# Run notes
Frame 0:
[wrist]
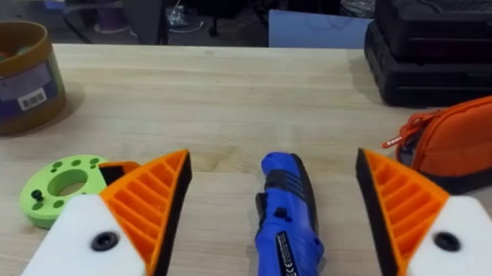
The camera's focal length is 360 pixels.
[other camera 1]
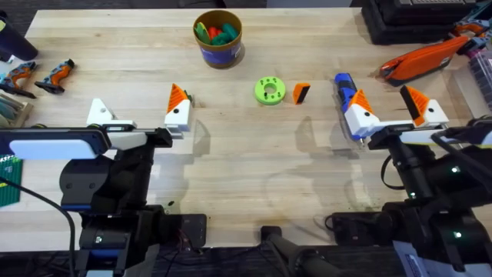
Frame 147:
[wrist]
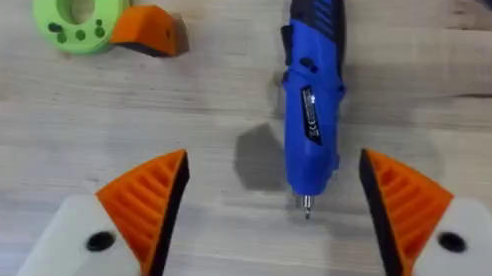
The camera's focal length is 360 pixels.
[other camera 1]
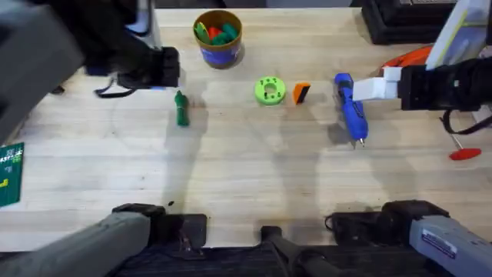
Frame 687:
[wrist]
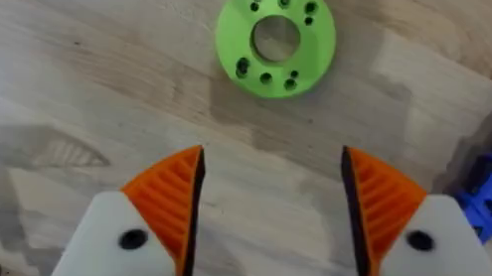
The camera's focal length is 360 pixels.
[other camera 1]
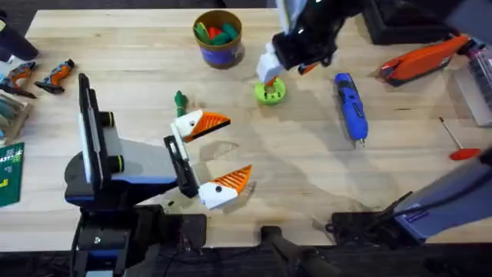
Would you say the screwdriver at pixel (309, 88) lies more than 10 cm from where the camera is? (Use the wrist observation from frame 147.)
yes
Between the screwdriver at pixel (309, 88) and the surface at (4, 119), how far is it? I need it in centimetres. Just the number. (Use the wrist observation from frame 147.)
31.6
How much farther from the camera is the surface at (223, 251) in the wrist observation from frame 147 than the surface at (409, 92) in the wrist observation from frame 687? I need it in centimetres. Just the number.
8.0
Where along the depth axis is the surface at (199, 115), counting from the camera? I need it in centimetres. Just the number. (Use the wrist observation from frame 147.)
36.3
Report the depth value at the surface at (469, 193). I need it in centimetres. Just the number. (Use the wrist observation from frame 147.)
33.1
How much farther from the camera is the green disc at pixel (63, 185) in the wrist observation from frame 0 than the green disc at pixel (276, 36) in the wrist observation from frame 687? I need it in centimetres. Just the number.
11.4
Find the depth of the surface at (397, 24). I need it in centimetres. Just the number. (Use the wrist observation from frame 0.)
44.4
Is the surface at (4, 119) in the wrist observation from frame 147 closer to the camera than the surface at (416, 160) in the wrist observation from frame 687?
no
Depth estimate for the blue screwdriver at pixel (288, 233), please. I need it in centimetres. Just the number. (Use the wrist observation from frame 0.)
28.9
